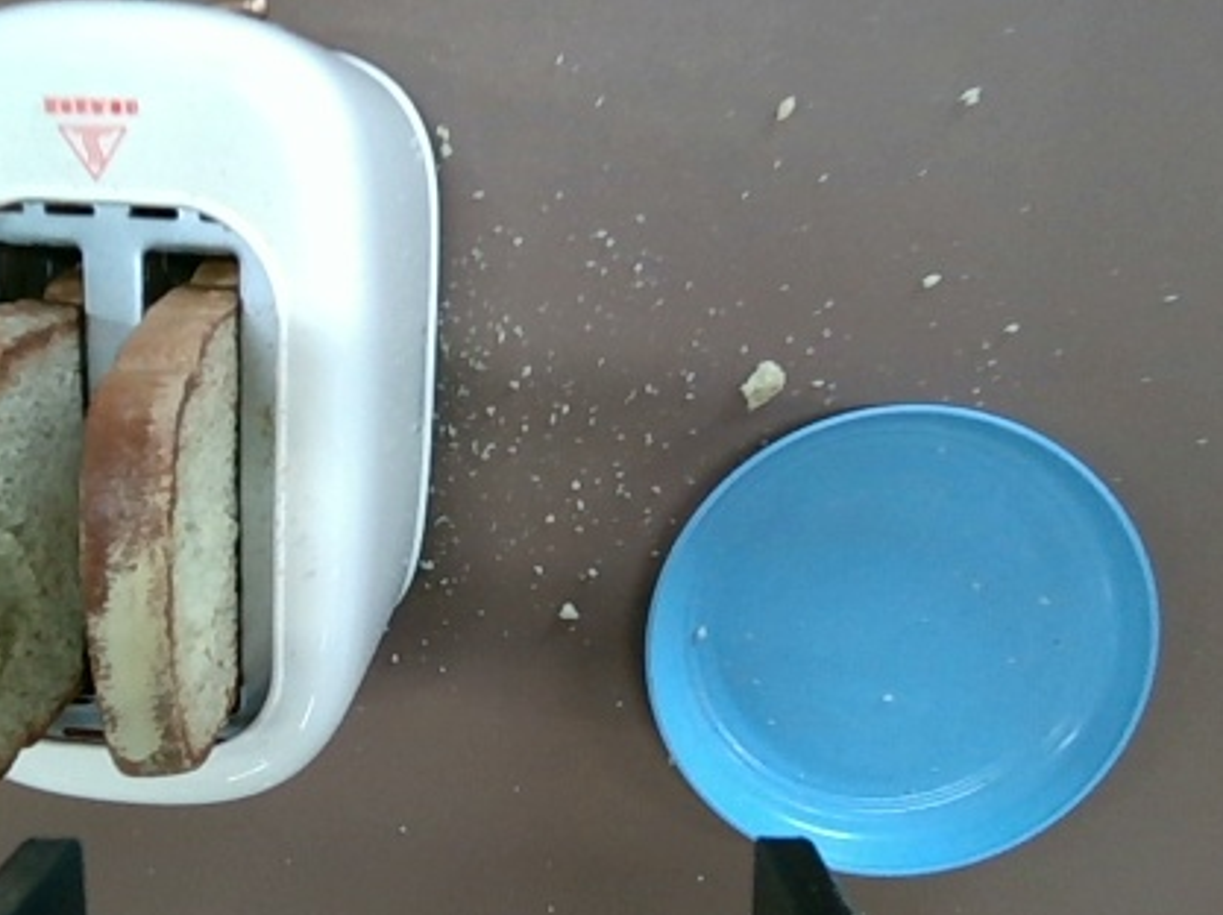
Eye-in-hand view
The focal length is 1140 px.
Input: Would the blue plate go between two walls 390 mm apart? Yes or no?
Output: yes
Input: What is the depth value of the blue plate?
Output: around 460 mm
